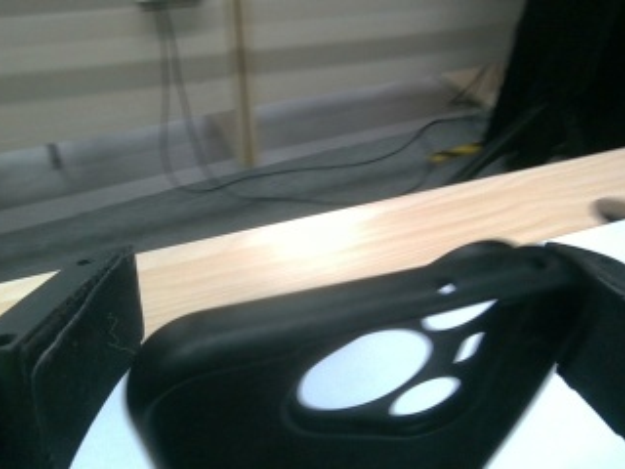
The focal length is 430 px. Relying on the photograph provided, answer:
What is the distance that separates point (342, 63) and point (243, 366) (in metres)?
1.46

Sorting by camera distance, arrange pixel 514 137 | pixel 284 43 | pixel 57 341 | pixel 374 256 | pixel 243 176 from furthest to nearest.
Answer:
pixel 243 176
pixel 514 137
pixel 284 43
pixel 374 256
pixel 57 341

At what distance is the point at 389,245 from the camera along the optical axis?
34.2cm

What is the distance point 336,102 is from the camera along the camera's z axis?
1.96 metres

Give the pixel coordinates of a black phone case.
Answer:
(338, 382)

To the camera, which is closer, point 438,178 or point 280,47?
point 280,47

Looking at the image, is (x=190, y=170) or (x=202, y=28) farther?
(x=190, y=170)

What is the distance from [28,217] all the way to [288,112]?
1101 millimetres

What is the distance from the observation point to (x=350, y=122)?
1851 millimetres

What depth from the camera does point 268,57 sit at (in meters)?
1.29

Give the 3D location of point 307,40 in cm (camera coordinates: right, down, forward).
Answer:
(-1.6, -60.0, 130.3)

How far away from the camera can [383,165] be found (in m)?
1.65

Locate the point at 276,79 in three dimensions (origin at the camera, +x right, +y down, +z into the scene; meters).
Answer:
(-0.117, -0.497, 1.348)

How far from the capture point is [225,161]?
1.62 metres

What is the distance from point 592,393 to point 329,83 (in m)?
1.46

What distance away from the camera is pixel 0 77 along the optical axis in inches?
40.19

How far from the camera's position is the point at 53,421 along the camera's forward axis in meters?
0.06

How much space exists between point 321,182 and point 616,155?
1142 millimetres
